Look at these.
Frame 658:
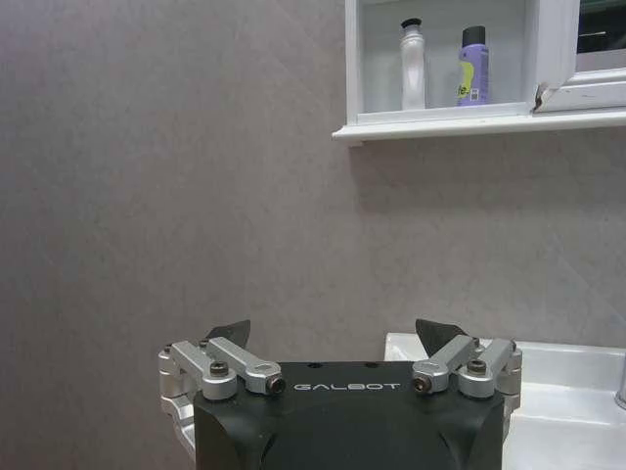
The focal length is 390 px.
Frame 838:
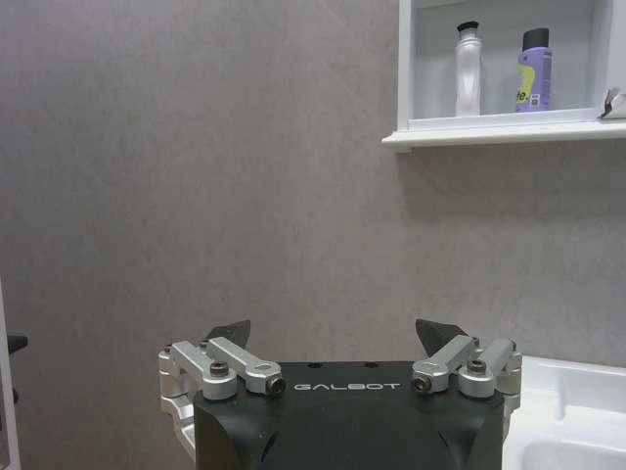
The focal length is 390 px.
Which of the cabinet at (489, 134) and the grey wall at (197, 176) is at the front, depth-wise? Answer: the cabinet
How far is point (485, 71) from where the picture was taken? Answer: ~64.6 cm
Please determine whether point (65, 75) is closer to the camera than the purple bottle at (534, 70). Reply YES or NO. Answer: NO
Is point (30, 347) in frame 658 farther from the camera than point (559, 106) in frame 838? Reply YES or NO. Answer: YES
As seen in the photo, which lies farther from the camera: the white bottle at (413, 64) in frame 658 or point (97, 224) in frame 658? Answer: point (97, 224) in frame 658
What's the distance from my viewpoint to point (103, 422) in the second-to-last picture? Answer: ~102.1 cm
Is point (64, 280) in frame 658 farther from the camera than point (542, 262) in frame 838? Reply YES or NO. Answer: YES
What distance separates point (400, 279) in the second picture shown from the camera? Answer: ~74.9 cm
